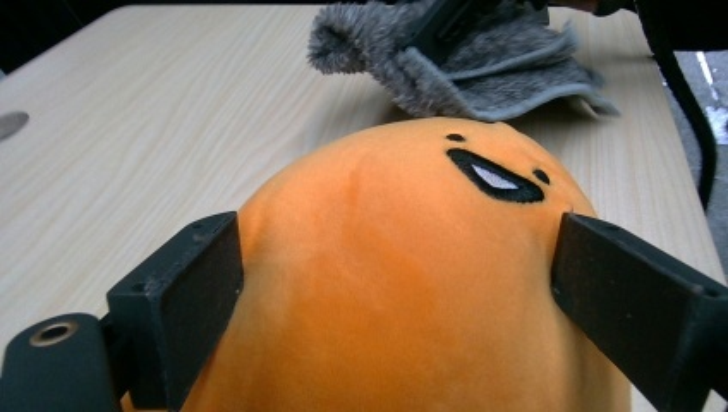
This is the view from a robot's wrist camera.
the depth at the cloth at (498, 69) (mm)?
Seen from the camera, the cloth at (498, 69) lies at a depth of 218 millimeters.

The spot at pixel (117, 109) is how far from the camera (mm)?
The spot at pixel (117, 109) sits 323 millimeters from the camera.

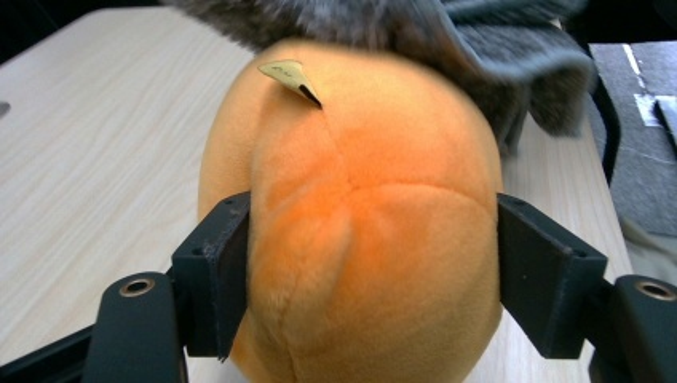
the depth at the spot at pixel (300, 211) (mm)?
Seen from the camera, the spot at pixel (300, 211) lies at a depth of 67 millimeters.

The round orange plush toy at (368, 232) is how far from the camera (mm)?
The round orange plush toy at (368, 232) sits 65 millimeters from the camera.

